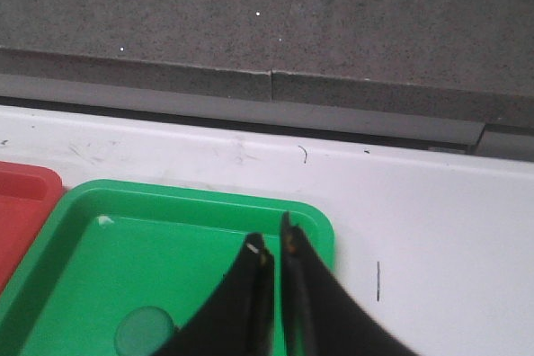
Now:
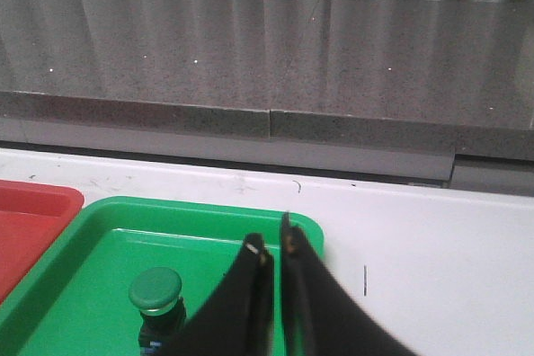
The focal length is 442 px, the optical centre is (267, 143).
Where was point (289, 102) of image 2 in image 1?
[294, 57]
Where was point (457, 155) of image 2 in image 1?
[489, 124]
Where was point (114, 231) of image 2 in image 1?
[100, 219]
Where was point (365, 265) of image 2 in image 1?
[378, 261]
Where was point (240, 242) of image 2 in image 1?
[241, 235]
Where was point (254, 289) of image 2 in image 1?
on the gripper
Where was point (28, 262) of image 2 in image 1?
[4, 276]
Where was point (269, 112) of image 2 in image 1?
[270, 74]
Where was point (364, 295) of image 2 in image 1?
[377, 301]
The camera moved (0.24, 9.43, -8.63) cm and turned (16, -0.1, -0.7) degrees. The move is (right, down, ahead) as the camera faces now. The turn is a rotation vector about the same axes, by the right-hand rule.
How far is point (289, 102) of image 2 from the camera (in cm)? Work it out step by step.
Same point in image 1: (294, 57)
Lens distortion: small
Corrected for the turn = (294, 57) rotated by (-16, 0.1, 0.7) degrees = (295, 182)
Shift in y = 182 − 102 = 80 px
Pixels from centre = 182 − 143 = 39 px
Depth = (focal length × move down − pixels from centre × move ahead) ÷ shift = (442 × 9.43 − 39 × (-8.63)) ÷ 80 = (4168.06 − (-336.57)) ÷ 80 = 4504.63 ÷ 80 = 56.3 cm
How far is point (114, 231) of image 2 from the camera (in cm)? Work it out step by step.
Same point in image 1: (100, 219)
Lens distortion: small
Corrected for the turn = (100, 219) rotated by (-16, 0.1, 0.7) degrees = (84, 354)
Shift in y = 354 − 231 = 123 px
Pixels from centre = 354 − 143 = 211 px
Depth = (focal length × move down − pixels from centre × move ahead) ÷ shift = (442 × 9.43 − 211 × (-8.63)) ÷ 123 = (4168.06 − (-1820.93)) ÷ 123 = 5988.99 ÷ 123 = 48.7 cm
